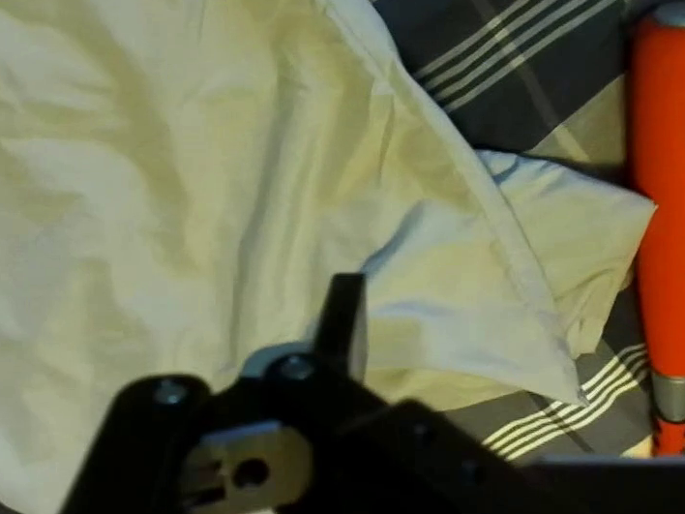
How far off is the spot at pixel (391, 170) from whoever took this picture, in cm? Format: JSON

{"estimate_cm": 49.4}

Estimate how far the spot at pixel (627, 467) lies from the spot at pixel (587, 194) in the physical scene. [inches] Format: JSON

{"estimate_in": 16.7}

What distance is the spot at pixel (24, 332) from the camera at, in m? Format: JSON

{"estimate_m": 0.561}

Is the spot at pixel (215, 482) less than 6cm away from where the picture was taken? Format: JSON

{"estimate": false}

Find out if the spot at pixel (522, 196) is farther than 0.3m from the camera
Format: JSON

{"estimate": true}

